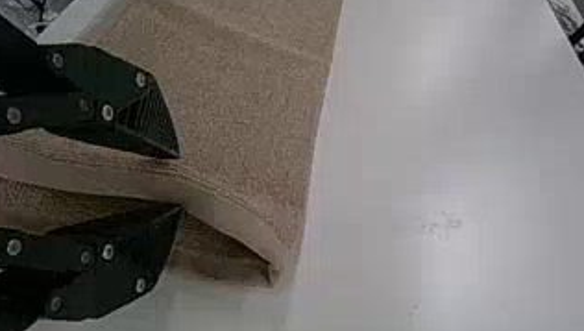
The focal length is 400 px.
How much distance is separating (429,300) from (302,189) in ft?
0.349

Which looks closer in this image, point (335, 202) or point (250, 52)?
point (335, 202)

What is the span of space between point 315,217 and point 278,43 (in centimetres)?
16.0

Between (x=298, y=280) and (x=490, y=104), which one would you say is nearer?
(x=298, y=280)

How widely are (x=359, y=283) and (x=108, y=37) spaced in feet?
0.759

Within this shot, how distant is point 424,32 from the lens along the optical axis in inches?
18.15

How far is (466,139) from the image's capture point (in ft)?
1.191

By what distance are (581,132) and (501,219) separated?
240 millimetres

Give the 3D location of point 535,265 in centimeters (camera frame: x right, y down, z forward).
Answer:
(18.8, 7.7, 29.5)

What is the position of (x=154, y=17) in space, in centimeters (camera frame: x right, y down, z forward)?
(-10.1, -10.8, 30.4)

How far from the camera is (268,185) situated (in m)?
0.247

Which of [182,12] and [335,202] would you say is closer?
[335,202]

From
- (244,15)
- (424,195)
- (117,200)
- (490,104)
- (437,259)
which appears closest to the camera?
(117,200)

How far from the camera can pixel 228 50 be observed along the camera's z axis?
308 mm

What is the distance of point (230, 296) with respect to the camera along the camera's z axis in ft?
0.673

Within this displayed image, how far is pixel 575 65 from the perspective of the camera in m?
0.577

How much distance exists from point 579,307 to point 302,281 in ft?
0.731

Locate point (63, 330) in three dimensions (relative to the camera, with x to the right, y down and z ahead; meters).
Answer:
(-0.097, 0.070, 0.174)

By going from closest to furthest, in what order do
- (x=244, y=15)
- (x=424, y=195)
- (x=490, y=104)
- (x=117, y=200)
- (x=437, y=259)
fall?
(x=117, y=200) → (x=437, y=259) → (x=424, y=195) → (x=244, y=15) → (x=490, y=104)

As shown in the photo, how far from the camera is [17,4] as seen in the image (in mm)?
1317

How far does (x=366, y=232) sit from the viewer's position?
0.853 feet

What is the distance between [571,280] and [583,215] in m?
0.089

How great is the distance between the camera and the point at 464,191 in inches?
12.51
